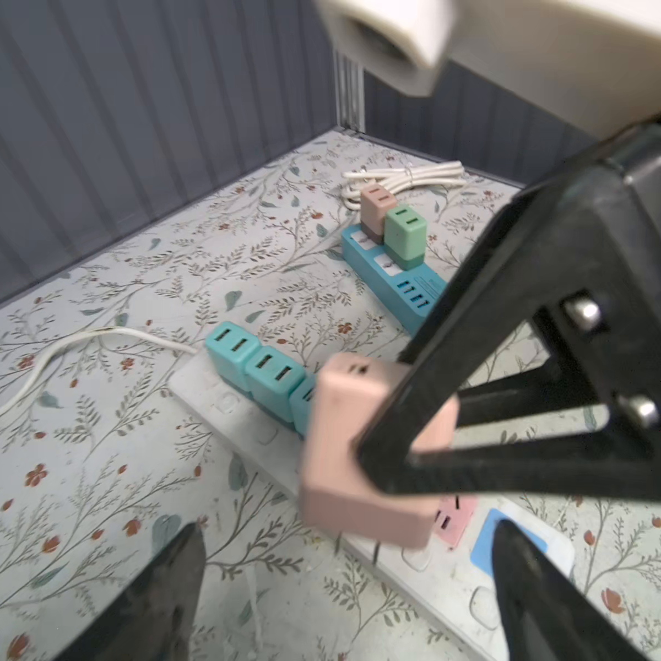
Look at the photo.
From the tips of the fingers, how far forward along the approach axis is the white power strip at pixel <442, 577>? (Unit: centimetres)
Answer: 6.6 cm
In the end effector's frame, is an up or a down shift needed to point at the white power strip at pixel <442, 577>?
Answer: down
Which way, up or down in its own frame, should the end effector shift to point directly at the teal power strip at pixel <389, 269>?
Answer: down
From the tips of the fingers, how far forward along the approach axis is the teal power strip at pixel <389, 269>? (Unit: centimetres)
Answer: 30.4 cm
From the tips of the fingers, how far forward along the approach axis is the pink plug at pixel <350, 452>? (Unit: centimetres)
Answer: 1.7 cm
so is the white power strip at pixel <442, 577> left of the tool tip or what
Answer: no
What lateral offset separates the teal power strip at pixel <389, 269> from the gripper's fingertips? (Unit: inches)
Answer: 1.9 in right
